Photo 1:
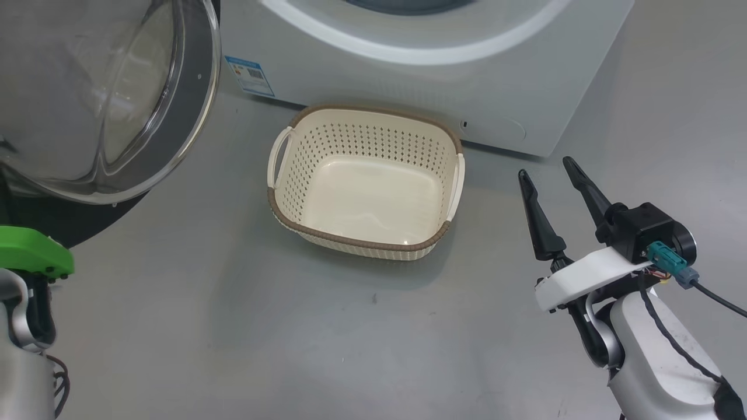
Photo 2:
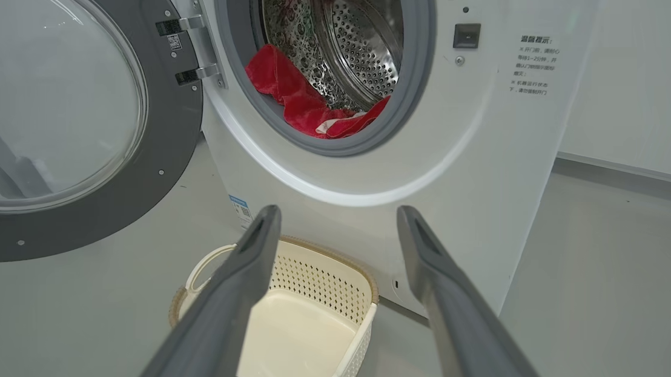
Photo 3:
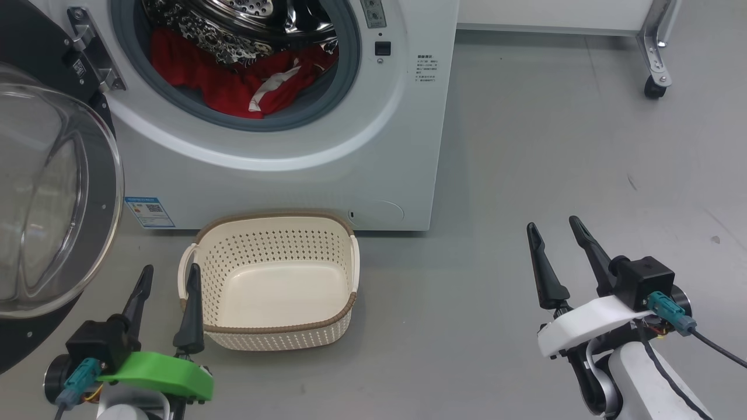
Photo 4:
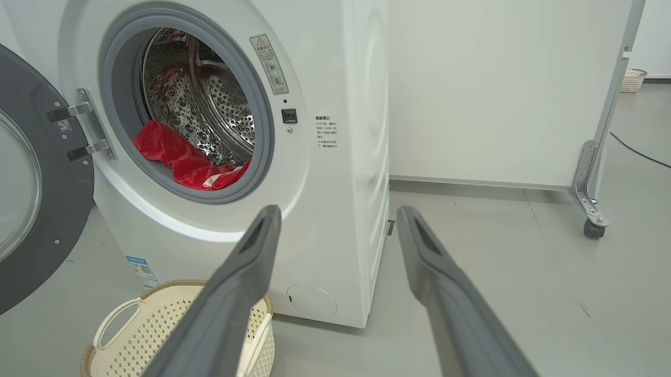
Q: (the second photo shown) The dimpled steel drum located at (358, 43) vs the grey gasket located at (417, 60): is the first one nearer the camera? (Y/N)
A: N
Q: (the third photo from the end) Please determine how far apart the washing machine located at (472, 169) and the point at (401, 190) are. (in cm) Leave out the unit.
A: 10.0
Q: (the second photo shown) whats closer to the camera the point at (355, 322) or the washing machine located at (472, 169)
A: washing machine located at (472, 169)
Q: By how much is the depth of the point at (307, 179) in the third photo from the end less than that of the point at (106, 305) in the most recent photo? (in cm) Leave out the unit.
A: 21.4
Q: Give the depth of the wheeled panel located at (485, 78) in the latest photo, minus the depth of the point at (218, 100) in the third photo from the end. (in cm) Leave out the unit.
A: 32.7
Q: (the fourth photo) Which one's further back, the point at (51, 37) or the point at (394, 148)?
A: point at (394, 148)
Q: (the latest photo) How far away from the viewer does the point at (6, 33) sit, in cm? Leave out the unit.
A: 46.7
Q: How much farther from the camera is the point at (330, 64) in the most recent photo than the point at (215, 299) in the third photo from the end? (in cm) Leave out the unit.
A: 32.2
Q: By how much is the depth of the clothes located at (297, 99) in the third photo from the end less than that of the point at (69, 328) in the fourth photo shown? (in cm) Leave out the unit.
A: 14.2
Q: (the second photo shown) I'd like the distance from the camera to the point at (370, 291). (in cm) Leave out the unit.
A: 44.6
